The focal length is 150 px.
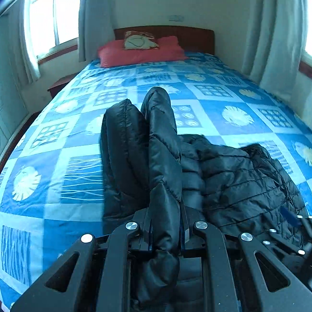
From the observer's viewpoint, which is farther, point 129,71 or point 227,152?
point 129,71

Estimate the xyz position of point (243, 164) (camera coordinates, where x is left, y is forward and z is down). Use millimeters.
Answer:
(-188, 277, 17)

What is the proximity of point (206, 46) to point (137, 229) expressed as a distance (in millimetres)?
1771

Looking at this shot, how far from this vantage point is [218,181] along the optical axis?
0.829 feet

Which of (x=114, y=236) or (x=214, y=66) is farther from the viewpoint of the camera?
(x=214, y=66)

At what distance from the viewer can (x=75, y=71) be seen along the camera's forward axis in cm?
134.9

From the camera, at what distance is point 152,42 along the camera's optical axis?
1.019 metres

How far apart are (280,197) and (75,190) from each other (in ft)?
1.426

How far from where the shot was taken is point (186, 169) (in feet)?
0.872

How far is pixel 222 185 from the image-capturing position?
0.813ft

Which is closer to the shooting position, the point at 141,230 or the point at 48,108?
the point at 141,230

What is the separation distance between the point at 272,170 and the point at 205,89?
19.63 inches

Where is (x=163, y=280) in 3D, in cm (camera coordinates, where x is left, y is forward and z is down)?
(-0.3, 6.0, 6.8)

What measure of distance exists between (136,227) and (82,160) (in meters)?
0.316

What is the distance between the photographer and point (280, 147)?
1.170 ft

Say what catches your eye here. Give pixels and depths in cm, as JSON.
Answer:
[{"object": "bedside table", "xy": [57, 85], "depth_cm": 120.5}, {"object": "red pillow", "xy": [141, 51], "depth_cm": 102.2}, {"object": "blue patterned bedspread", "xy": [52, 173], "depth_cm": 30.2}, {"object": "black puffer jacket", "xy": [234, 174], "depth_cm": 26.0}, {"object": "wooden headboard", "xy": [189, 36], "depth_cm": 115.3}]

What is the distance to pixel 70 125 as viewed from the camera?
0.446 meters

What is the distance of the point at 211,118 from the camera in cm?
45.0
